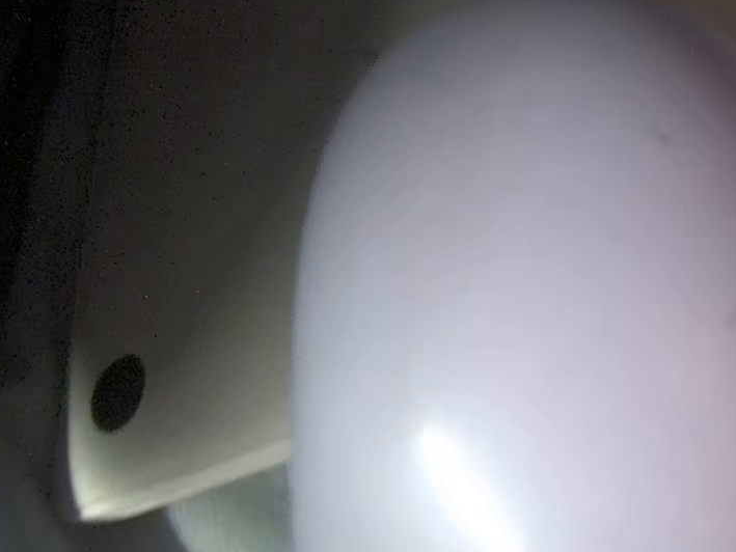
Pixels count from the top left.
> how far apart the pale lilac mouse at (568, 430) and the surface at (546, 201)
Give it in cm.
~2 centimeters.
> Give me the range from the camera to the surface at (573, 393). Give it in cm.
~6 centimeters.
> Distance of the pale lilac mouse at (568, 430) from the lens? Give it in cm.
~6 centimeters.
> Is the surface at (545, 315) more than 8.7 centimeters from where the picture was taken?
Nope.
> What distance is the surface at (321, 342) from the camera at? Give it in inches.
~3 inches.
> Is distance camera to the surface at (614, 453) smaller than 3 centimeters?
Nope.
